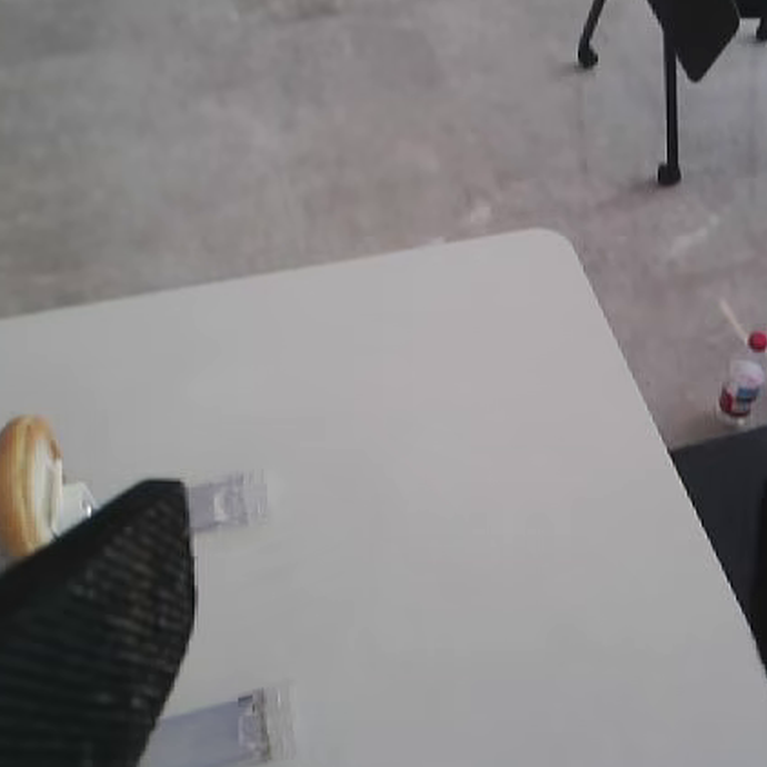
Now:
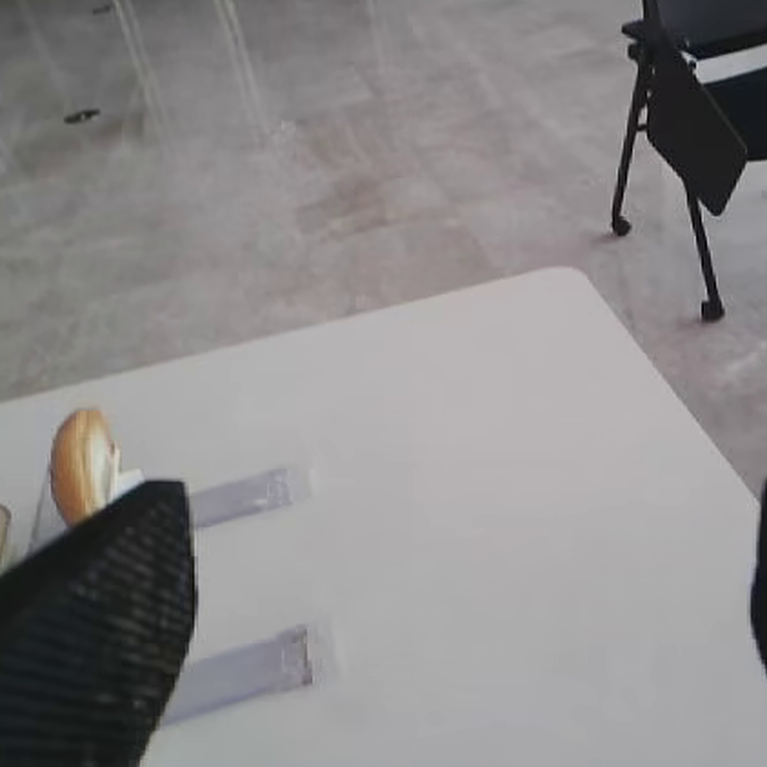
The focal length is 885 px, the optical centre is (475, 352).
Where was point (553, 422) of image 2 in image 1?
[528, 453]
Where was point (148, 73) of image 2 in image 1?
out of view
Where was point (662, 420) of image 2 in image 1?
[639, 466]
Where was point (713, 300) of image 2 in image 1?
[671, 164]
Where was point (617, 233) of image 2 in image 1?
[582, 65]
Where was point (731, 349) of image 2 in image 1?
[681, 221]
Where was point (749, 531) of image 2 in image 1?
[715, 620]
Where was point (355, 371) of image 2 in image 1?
[319, 352]
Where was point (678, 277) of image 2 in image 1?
[639, 127]
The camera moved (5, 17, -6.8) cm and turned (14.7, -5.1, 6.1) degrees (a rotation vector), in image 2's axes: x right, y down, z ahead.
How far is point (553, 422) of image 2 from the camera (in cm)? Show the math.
In image 1: (528, 453)
Lens distortion: small
Corrected for the turn = (528, 453) rotated by (-14.7, 5.1, -6.1) degrees = (638, 686)
Disparity in y = 686 − 422 = 264 px
Pixels from centre = 686 − 352 = 334 px
Depth = (focal length × move down − pixels from centre × move ahead) / disparity = (885 × 17 − 334 × (-6.8)) / 264 = (15045 − (-2271.2)) / 264 = 17316.2 / 264 = 65.6 cm
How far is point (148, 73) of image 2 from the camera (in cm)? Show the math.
In image 1: out of view, so can't triangulate
Estimated depth ≈ 464.9 cm
